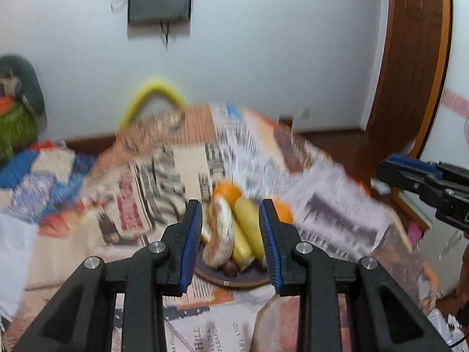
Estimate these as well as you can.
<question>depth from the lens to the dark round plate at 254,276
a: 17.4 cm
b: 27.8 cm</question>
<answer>b</answer>
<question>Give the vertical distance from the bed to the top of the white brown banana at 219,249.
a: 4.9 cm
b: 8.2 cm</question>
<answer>b</answer>
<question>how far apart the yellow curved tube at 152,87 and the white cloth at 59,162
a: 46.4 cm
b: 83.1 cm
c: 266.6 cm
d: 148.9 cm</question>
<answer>b</answer>
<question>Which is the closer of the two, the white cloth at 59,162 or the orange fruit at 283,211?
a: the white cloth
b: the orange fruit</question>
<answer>b</answer>
